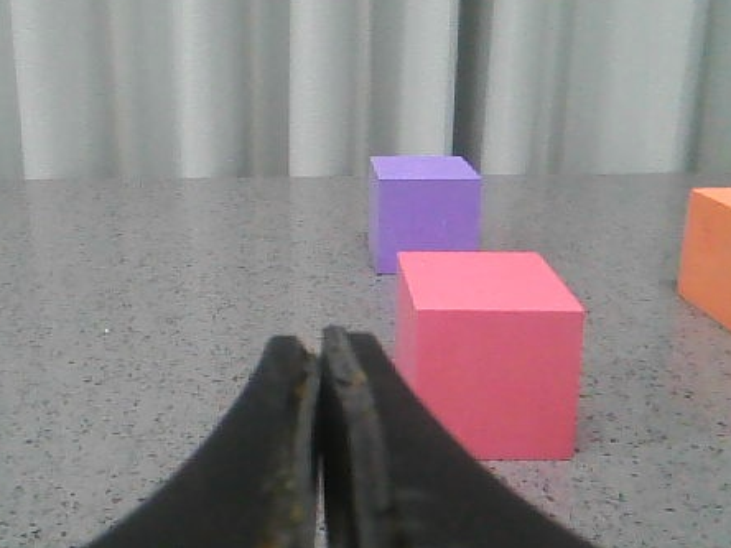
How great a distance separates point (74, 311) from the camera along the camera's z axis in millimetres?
428

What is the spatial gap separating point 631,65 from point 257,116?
1.108 ft

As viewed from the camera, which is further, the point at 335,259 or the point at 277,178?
the point at 277,178

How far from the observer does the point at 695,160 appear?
0.780 meters

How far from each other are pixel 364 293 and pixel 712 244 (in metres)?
0.186

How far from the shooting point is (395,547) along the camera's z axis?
70mm

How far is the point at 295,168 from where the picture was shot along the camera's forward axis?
2.356ft

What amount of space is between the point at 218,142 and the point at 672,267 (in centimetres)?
38.8

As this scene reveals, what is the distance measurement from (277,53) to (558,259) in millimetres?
322

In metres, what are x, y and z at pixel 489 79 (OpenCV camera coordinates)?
(0.111, -0.173, 0.714)

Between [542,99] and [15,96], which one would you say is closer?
[15,96]

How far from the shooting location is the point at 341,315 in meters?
0.433

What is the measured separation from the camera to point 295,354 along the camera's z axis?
113 mm

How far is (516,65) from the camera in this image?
27.80 inches

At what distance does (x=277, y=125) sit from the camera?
28.37 inches

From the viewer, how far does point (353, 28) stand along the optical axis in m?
0.692

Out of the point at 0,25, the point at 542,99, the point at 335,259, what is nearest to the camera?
the point at 335,259

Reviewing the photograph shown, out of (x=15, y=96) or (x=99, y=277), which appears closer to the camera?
(x=99, y=277)

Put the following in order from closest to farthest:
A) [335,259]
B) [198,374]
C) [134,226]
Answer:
[198,374], [335,259], [134,226]

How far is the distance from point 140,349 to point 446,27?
0.429 metres

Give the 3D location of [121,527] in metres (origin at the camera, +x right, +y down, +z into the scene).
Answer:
(-0.021, 0.021, 0.069)

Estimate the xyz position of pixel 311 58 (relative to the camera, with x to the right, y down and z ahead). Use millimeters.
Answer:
(-46, -185, 680)

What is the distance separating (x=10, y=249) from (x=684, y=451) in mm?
411
